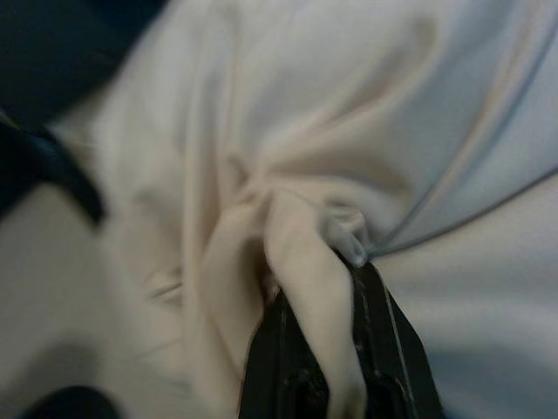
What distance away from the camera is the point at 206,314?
0.094 meters

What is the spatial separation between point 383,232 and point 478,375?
1.64 inches

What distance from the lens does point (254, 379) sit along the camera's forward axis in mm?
64

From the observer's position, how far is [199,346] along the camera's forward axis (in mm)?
92

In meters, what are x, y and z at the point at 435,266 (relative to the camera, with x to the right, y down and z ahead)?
(0.038, 0.014, 0.086)

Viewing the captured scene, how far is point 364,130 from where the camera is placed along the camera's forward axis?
8.0 cm

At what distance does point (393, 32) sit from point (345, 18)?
0.015 metres

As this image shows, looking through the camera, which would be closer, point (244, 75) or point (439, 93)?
point (439, 93)

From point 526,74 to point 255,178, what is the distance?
6.6cm

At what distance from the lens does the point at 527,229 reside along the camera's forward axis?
79mm

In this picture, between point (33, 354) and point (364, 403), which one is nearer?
point (364, 403)

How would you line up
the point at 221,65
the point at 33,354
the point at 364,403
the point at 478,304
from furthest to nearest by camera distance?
the point at 33,354
the point at 221,65
the point at 478,304
the point at 364,403

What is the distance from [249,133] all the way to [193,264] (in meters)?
0.041

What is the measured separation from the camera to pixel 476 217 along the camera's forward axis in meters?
0.085

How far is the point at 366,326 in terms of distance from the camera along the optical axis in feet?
0.226

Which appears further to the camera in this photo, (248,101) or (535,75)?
(248,101)

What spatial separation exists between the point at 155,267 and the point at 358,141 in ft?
0.292

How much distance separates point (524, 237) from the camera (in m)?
0.079

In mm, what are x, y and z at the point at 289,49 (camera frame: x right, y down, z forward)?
(2, -42, 91)

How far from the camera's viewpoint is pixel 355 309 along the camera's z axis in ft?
0.234

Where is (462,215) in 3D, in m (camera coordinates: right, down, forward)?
(0.043, 0.001, 0.084)

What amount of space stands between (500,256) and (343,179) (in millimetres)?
40

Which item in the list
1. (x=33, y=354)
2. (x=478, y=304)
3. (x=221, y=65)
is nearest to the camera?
(x=478, y=304)
